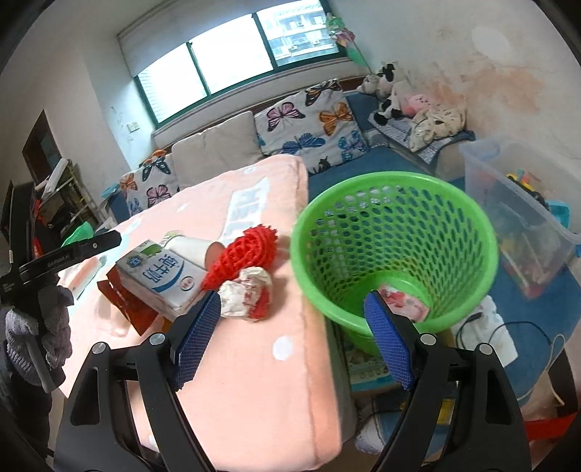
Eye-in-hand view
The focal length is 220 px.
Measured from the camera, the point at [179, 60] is 149.2 cm away.
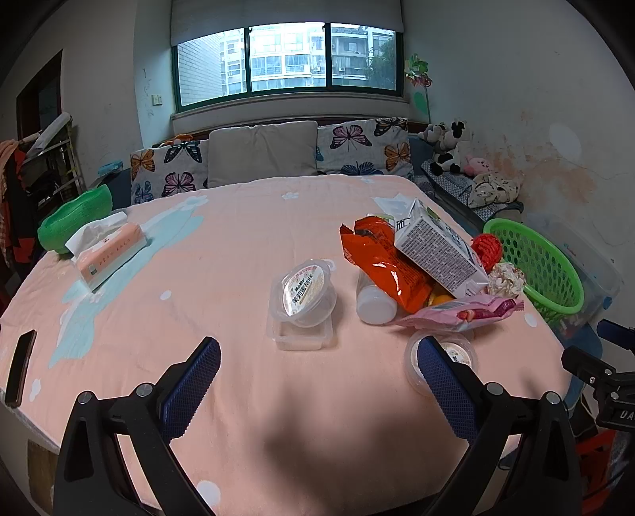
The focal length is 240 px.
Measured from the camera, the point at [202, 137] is 124.0 cm away.
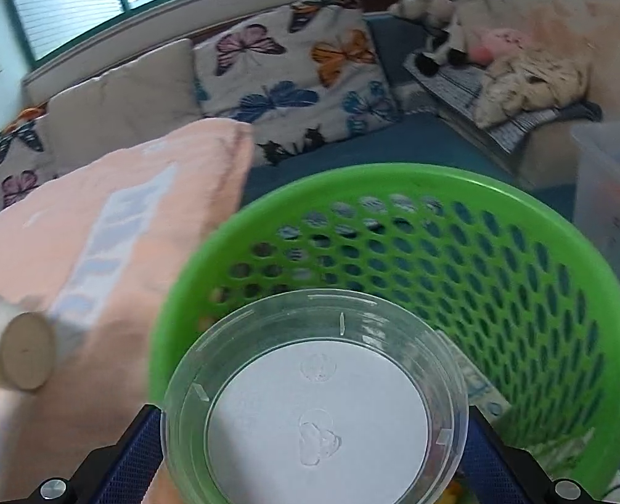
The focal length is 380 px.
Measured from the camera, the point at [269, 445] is 11.1 cm away.
